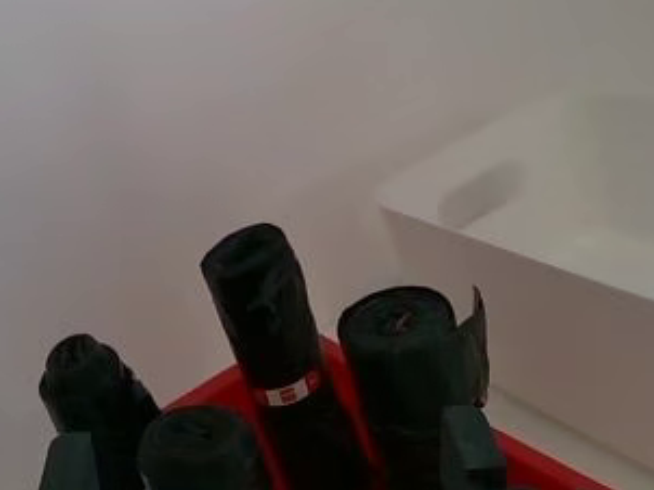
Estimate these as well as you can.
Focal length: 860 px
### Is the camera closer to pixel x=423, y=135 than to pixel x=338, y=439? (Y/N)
N.

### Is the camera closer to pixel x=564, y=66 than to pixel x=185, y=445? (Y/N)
N.

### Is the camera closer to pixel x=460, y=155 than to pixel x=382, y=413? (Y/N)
N.

